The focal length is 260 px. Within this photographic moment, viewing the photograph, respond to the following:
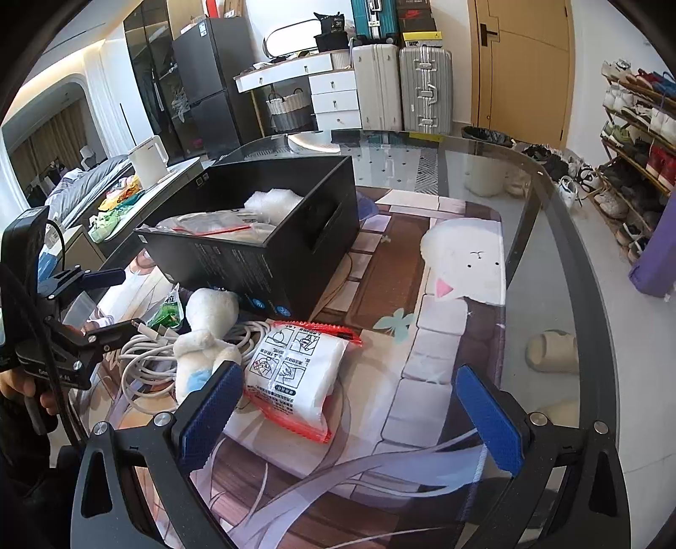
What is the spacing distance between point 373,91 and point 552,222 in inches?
67.87

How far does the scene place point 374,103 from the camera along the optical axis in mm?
1448

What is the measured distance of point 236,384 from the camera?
99mm

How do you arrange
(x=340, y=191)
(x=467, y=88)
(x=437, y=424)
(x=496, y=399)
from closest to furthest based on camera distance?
(x=496, y=399)
(x=437, y=424)
(x=340, y=191)
(x=467, y=88)

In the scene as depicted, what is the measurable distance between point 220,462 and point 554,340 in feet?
0.794

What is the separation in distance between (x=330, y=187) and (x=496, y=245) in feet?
0.516

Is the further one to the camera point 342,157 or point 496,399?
point 342,157

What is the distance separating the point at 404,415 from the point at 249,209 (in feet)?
0.734

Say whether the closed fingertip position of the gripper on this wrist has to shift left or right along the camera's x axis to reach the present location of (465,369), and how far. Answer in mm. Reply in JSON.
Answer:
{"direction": "right", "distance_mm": 48}

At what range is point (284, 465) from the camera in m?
0.119

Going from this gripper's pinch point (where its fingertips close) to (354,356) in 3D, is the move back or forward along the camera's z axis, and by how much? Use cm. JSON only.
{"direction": "forward", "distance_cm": 3.1}

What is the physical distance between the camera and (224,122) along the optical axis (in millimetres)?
1729

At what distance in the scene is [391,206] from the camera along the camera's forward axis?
0.869 feet

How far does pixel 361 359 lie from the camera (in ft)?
0.521

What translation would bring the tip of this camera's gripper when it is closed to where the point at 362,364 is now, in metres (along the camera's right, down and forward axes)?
(0.006, 0.008, 0.027)

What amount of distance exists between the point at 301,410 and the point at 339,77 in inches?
78.56

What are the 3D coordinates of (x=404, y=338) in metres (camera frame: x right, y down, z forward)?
(0.035, 0.030, 0.165)

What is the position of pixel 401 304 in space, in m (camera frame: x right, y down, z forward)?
(0.036, 0.009, 0.183)

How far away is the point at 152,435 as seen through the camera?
0.171ft

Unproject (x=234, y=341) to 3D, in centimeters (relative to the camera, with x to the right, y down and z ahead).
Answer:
(-8.3, 3.5, 17.0)

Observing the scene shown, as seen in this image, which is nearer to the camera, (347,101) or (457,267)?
(457,267)

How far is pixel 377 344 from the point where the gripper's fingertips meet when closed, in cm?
3.9

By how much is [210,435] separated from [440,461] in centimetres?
11.3

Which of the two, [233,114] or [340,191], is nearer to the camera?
[340,191]

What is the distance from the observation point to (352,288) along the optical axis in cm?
19.7

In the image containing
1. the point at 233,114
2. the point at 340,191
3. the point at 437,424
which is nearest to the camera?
the point at 437,424

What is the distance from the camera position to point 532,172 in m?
0.329
